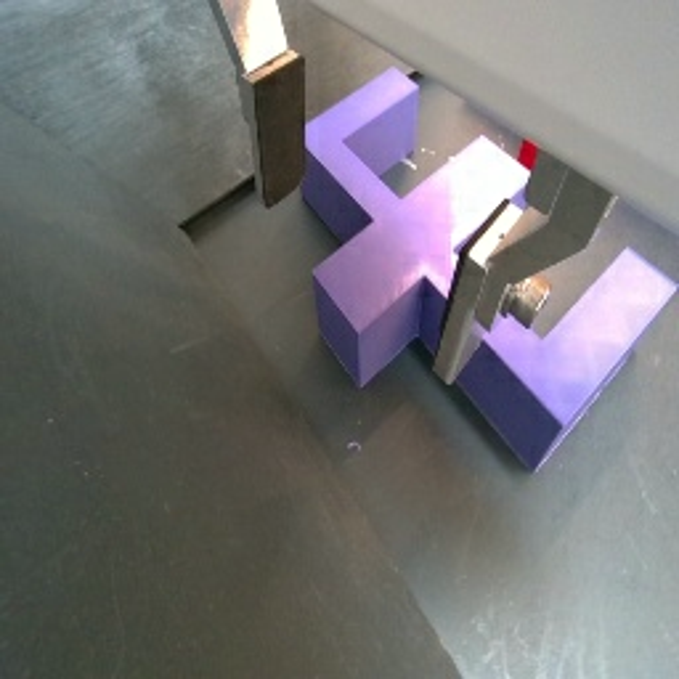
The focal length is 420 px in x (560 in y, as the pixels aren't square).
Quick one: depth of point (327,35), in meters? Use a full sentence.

Relative to the camera, point (327,35) sits at a depth of 0.242 meters.

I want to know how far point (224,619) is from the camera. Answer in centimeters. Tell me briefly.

Measured from the camera, point (224,619) is 8.8 centimeters away.

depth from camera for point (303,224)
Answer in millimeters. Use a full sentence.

From the viewpoint of this photo, point (303,224) is 222 millimeters away.

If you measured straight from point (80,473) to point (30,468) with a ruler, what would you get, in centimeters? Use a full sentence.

The direct distance between point (80,473) and point (30,468) works out to 0.9 centimeters.

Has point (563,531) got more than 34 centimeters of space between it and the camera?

no

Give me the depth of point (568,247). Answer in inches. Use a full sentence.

In this image, the depth of point (568,247) is roughly 3.6 inches.

